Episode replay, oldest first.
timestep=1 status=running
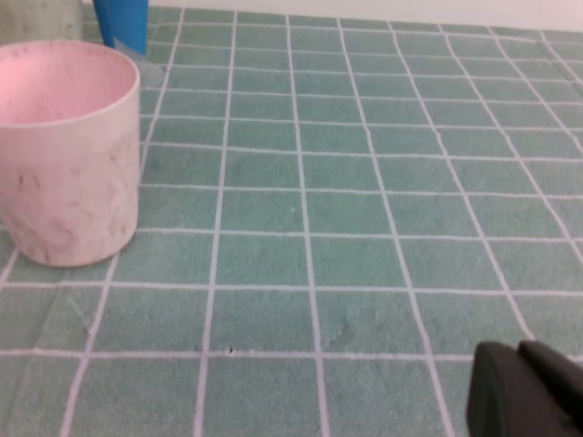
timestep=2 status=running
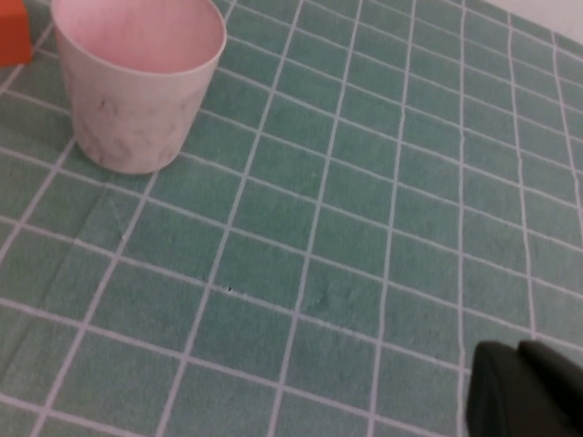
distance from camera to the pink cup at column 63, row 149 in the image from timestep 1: 9 in.
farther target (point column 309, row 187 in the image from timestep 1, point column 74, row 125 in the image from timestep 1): Point column 309, row 187 in the image from timestep 1.
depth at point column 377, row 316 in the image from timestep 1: 10 in.
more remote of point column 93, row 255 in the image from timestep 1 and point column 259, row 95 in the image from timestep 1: Point column 259, row 95 in the image from timestep 1.
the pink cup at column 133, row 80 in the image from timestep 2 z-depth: 10 in.
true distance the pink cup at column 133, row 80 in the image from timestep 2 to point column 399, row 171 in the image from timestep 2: 8 in.
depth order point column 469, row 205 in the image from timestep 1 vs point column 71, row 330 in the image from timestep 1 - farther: Point column 469, row 205 in the image from timestep 1.
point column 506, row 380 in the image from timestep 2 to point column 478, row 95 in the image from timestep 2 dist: 17 in.
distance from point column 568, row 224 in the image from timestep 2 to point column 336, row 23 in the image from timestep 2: 9 in.
